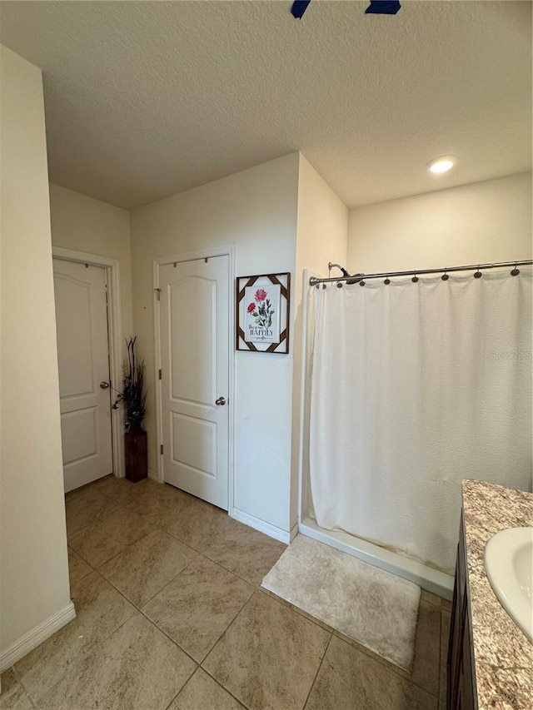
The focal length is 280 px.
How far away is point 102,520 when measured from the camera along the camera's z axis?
7.06 ft

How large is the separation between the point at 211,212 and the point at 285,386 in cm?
142

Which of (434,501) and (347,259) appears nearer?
(434,501)

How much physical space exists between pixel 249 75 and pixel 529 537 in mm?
2029

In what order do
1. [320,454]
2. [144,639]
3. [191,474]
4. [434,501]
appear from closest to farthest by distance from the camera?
[144,639] → [434,501] → [320,454] → [191,474]

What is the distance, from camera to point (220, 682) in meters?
1.17

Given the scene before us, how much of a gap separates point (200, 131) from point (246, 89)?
1.28ft

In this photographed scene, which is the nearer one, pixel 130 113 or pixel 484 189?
pixel 130 113

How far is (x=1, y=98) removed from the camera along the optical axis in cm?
111

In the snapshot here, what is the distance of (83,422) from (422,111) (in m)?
3.27

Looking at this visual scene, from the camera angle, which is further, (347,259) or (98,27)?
(347,259)

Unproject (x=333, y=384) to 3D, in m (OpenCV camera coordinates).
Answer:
(0.46, 0.20, 1.92)

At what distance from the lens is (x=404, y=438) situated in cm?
172

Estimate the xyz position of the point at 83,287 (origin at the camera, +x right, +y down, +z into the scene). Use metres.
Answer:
(-1.61, -0.60, 2.47)

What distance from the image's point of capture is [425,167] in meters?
1.88

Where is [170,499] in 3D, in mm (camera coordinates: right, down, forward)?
(-836, 1260, 2432)

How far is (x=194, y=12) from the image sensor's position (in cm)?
98

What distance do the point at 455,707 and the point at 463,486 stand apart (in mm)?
657

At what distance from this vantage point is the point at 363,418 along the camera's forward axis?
1.83 m

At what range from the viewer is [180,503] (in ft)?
7.80

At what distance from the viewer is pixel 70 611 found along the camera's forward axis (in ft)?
4.64

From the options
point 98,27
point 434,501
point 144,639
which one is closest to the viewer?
point 98,27

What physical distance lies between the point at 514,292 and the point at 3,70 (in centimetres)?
244
